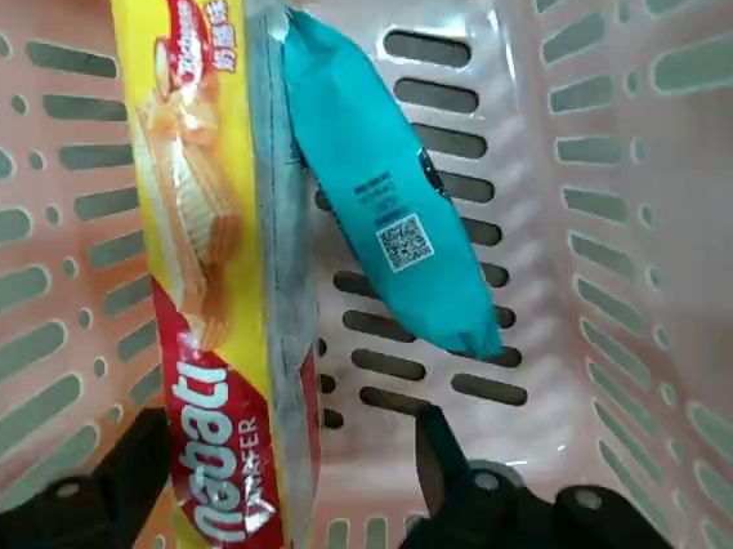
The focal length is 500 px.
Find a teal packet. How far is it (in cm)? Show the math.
Location: (367, 159)
Opposite edges: (291, 11), (467, 351)
Span in pixels = sqrt((467 - 291)**2 + (351 - 11)**2) = 383 px
True span ~ 12.2 cm
Depth = focal length * true span / span in pixels = 500 * 12.2 / 383 = 15.9 cm
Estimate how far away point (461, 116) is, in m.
0.197
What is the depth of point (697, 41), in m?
0.098
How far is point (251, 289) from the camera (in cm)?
12.3
